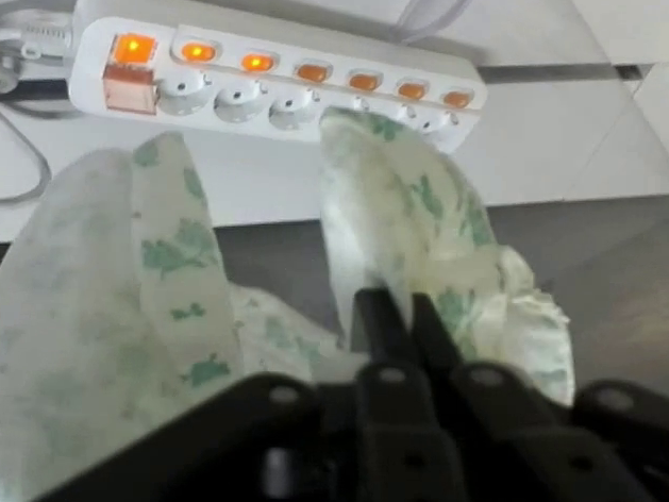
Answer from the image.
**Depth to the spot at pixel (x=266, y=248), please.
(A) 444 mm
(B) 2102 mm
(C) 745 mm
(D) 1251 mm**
C

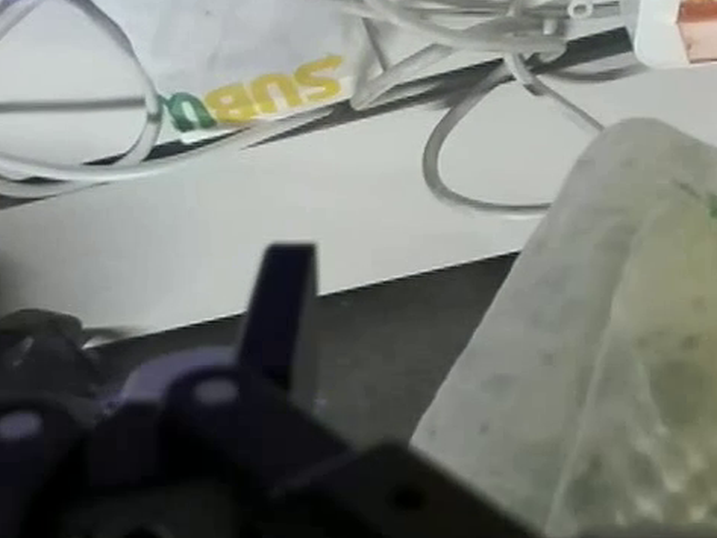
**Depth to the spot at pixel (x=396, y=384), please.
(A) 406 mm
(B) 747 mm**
B

